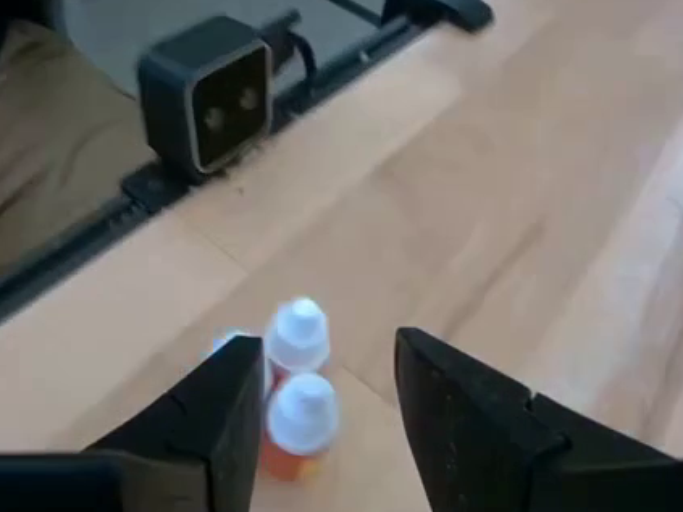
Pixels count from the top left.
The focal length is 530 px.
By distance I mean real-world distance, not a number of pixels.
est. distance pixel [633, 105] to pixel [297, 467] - 26.5 cm
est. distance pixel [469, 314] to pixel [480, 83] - 14.6 cm
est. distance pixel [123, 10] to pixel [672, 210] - 179.8 cm
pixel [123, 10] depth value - 162.8 cm
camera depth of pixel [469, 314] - 19.8 cm
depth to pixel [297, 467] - 14.0 cm
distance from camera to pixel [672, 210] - 25.1 cm
